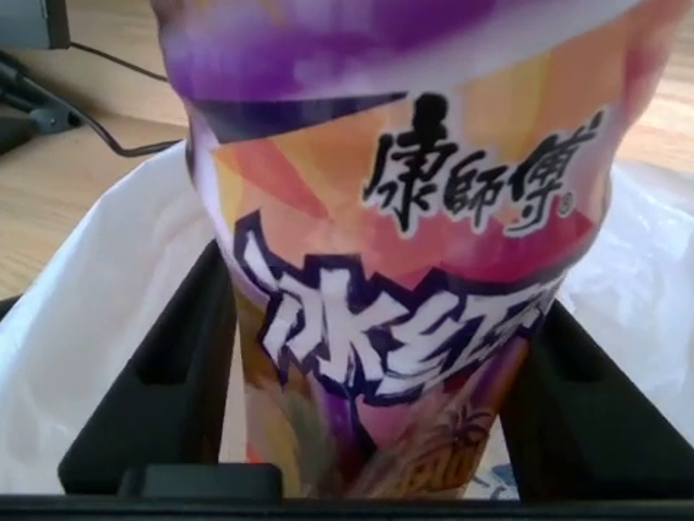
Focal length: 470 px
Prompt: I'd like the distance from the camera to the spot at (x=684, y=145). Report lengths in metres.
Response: Looks like 0.30 metres.

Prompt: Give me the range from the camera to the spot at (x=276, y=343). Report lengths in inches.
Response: 3 inches or so.

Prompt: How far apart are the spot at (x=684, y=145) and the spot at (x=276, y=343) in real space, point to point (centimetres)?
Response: Just about 32 centimetres.

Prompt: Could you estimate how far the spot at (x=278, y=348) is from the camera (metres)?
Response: Around 0.08 metres.

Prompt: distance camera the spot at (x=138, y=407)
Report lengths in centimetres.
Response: About 7 centimetres.

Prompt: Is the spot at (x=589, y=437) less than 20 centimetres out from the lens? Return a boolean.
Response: true

